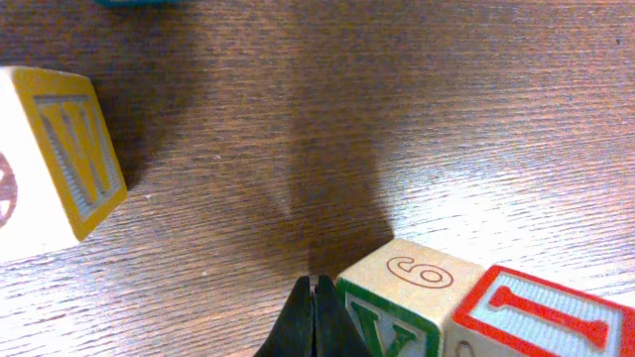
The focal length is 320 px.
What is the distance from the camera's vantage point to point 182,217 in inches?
3.46

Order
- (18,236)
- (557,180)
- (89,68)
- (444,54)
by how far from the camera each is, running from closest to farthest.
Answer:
(18,236)
(89,68)
(444,54)
(557,180)

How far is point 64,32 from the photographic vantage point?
7.1cm

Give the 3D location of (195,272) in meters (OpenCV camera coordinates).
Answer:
(-0.035, 0.027, 0.093)

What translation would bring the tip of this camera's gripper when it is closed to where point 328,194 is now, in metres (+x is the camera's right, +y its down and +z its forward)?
(0.004, -0.029, 0.002)

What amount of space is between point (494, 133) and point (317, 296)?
3.10 inches

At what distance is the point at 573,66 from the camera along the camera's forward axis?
0.358ft

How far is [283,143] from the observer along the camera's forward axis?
90 millimetres

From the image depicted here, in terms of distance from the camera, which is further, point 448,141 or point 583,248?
point 583,248

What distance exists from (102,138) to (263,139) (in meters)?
0.04

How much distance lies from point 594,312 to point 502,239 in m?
0.05

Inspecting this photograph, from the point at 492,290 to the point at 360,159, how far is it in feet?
0.16

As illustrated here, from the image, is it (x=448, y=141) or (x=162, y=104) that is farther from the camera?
(x=448, y=141)

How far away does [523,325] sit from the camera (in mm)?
66

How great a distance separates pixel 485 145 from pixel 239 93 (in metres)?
0.08

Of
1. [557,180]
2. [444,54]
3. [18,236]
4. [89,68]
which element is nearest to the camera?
[18,236]

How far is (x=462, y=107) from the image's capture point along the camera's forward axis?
102mm

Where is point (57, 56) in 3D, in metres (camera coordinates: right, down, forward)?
(-0.059, -0.028, 0.072)

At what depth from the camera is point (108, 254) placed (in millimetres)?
85

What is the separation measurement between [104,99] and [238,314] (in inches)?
2.78

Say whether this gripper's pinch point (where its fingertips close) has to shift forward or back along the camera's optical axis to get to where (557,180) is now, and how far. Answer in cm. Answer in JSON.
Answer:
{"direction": "forward", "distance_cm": 2.5}

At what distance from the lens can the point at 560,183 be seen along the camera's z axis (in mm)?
121

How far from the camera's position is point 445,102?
100mm

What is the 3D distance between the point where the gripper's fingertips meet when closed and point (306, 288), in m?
0.01

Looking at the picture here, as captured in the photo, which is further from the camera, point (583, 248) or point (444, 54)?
point (583, 248)

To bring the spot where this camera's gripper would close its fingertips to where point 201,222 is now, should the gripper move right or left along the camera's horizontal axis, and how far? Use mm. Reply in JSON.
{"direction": "left", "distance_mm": 32}

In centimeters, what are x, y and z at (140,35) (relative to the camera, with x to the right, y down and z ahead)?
(-4.2, -3.4, 7.5)
